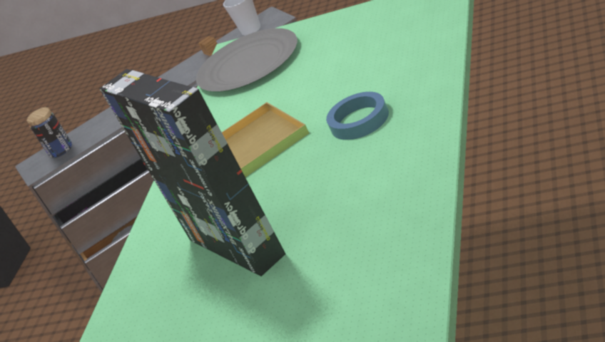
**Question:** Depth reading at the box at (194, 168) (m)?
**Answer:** 1.29 m

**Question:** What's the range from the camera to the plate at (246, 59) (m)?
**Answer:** 1.98 m

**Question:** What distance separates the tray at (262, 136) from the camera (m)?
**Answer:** 1.70 m

